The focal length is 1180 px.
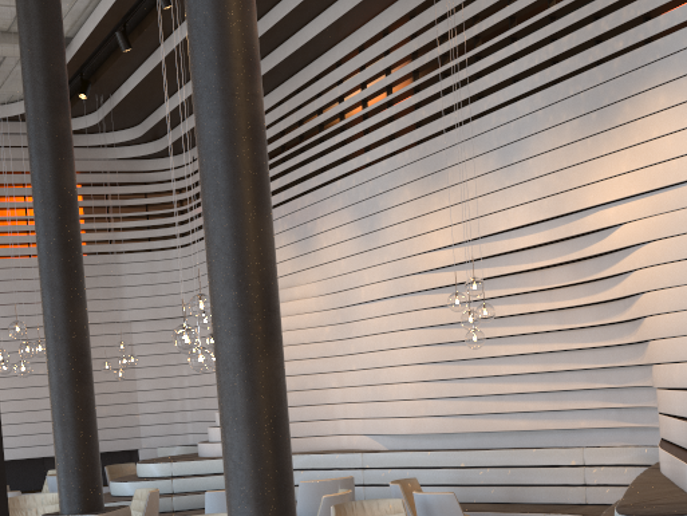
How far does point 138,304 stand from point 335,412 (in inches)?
241

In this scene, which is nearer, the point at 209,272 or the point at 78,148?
the point at 209,272

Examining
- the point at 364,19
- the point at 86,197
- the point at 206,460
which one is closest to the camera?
the point at 364,19

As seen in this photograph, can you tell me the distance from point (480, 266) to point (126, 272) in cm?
906

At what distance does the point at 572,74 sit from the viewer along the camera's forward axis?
956 cm

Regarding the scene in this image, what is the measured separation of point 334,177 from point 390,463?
335cm

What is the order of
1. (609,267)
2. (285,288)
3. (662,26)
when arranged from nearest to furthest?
(662,26)
(609,267)
(285,288)

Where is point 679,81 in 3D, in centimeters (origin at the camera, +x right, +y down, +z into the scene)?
(235, -123, 830)

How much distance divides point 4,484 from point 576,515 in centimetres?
877

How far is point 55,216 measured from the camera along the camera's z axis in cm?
1047

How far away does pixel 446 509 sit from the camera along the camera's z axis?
889 centimetres

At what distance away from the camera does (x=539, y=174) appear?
389 inches

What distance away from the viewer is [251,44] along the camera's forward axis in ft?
21.7

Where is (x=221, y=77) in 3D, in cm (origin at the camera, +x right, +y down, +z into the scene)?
(-63, -94, 651)

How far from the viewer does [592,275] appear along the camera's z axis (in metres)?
9.54

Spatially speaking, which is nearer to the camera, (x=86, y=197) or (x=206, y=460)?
(x=206, y=460)

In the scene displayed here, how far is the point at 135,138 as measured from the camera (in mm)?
18585

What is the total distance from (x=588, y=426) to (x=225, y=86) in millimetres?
5393

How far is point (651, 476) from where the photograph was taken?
285 inches

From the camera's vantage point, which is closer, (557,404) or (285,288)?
(557,404)

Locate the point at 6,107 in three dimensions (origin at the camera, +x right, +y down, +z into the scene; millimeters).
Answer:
(-4908, -2139, 18328)

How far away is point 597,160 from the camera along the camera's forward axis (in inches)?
360

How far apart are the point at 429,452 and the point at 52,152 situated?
4.55 m
